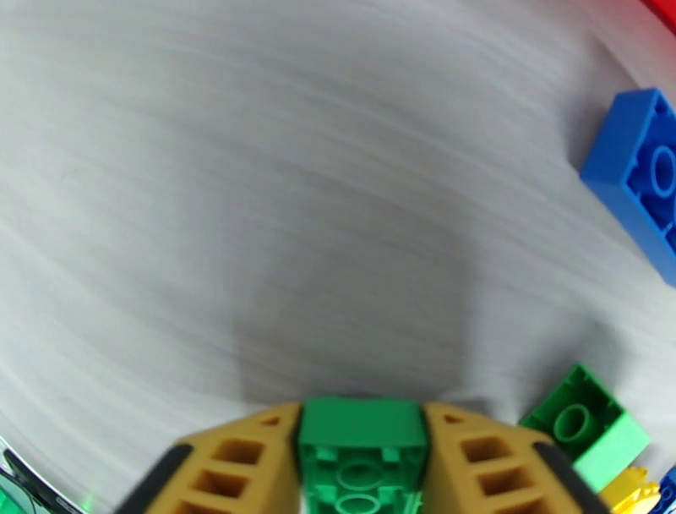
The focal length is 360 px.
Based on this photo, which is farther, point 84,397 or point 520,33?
point 84,397

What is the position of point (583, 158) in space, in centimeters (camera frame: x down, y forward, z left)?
(-2.5, 8.2, -6.5)

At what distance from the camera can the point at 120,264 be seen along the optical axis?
0.287ft

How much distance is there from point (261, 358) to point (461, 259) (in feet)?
0.201

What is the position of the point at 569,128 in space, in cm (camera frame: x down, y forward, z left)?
(-3.3, 8.0, -6.0)

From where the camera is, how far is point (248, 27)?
73 mm

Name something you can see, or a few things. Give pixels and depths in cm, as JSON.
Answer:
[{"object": "green brick", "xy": [362, 428], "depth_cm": 7.7}]

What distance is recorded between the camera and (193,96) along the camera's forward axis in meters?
0.077

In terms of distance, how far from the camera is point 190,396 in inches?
3.88

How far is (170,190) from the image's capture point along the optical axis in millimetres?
83

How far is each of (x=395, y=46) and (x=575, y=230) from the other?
7.0 centimetres

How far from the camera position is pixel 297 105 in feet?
0.259

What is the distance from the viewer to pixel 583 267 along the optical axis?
90 millimetres

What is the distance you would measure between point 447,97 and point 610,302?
0.278 feet

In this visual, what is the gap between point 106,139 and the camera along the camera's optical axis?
0.079 meters

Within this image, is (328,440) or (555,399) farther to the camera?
(555,399)
